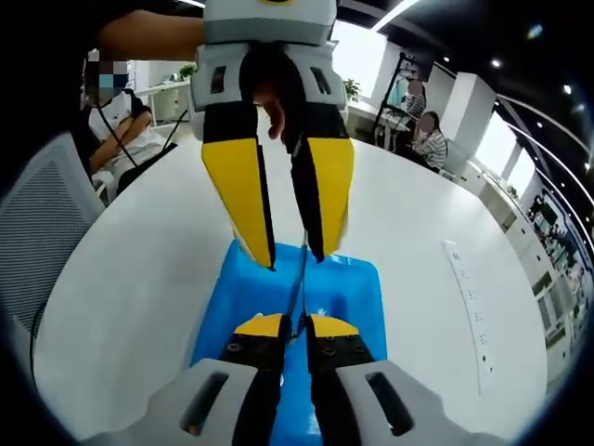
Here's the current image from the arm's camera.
For this image, determine the depth of point (233, 251). Give it in centimetres.
Answer: 14.3
How far off is point (415, 182) from whoever took this picture? Give it in centimetres.
Answer: 47.7
Between point (464, 195) and point (242, 347), how far is it? Give it in centimetres.
Answer: 89.5
Compare the depth of point (198, 166) and point (242, 347); which is closer to the camera?
Answer: point (242, 347)
Which is nearer to the camera, would you say: point (464, 195) or point (380, 219)?
Answer: point (380, 219)
What is the direct line distance between point (198, 166) and point (380, 219)? Give it in centimetres.
Answer: 32.7
